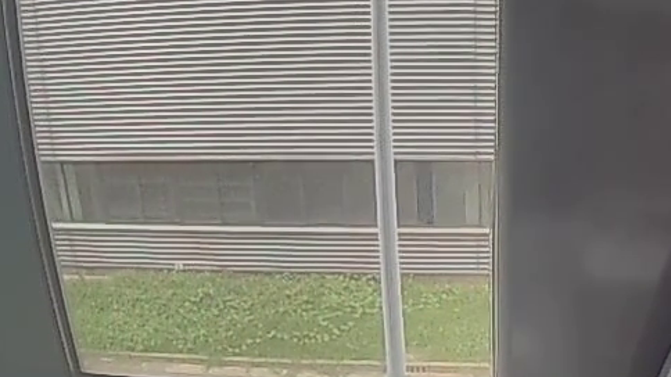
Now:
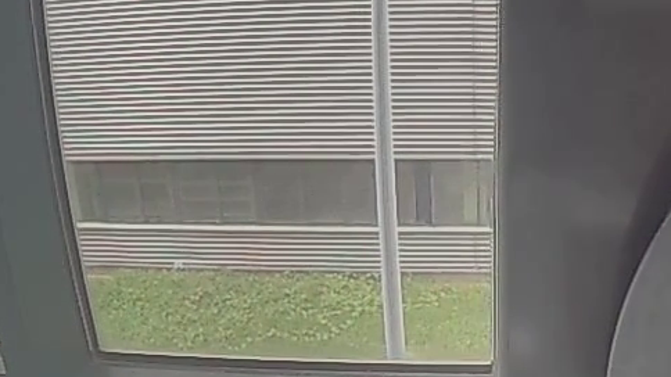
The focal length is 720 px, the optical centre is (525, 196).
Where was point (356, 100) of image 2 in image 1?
[356, 100]
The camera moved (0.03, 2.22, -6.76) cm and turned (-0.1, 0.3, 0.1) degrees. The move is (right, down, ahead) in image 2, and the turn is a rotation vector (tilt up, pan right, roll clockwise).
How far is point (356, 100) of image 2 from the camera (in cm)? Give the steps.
In image 1: (356, 100)
Lens distortion: small
With the camera's turn undone = (356, 100) rotated by (0.1, -0.3, -0.1) degrees = (352, 99)
Parallax in x = 352 - 356 = -4 px, too small to triangulate
Estimated depth ~ 100.5 cm
